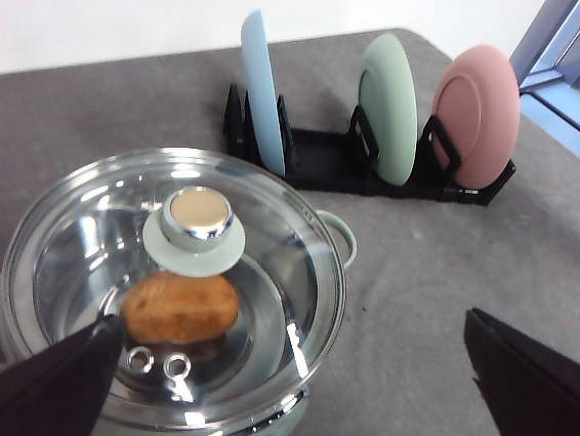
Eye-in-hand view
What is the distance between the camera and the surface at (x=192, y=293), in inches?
14.8
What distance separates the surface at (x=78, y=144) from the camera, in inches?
23.5
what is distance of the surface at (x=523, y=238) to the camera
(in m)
0.688
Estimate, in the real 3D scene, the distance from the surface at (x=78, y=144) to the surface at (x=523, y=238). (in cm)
63.3
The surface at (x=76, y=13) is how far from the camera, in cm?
65.9
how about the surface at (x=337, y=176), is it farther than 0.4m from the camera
Yes
